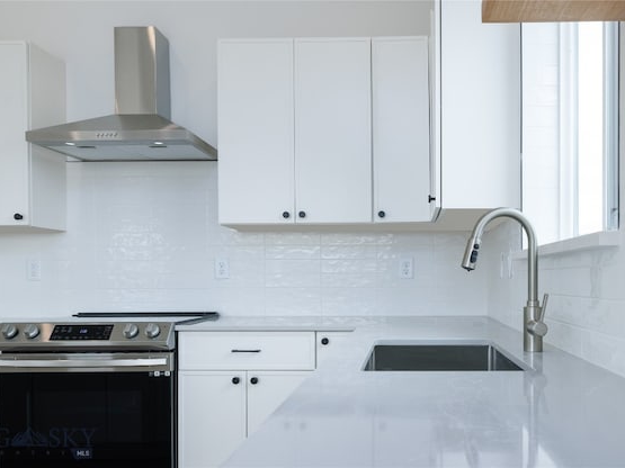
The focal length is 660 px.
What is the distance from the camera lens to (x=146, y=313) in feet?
11.3

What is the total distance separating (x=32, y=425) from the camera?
9.52 feet

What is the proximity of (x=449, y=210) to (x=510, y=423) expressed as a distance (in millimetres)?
1559

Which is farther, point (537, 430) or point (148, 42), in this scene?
point (148, 42)

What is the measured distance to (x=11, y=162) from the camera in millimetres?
3210

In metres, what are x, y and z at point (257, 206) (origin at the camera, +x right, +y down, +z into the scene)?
(-0.26, -0.13, 3.11)

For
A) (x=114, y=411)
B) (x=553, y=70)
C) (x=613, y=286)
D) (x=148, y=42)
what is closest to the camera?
(x=613, y=286)

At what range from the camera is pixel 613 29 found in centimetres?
170

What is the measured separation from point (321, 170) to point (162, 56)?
1095 mm

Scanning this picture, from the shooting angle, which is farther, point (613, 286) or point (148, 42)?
point (148, 42)

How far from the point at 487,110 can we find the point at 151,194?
1933mm

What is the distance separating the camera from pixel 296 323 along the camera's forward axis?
3.04 metres

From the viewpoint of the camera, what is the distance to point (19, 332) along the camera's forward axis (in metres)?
2.90

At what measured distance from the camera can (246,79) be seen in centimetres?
311

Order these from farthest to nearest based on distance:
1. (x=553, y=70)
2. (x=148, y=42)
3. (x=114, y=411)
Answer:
(x=148, y=42) > (x=114, y=411) > (x=553, y=70)

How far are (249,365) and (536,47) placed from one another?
177cm

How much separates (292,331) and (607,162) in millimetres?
1572

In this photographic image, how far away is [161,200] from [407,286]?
139 centimetres

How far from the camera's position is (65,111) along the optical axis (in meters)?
3.57

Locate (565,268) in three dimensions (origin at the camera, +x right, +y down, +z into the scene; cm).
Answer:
(68, 9, 175)

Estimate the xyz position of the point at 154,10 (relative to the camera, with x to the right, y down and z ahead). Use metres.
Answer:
(-0.86, -1.21, 3.57)

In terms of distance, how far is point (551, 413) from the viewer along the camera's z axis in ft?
3.35

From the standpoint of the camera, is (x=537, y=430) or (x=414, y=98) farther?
(x=414, y=98)
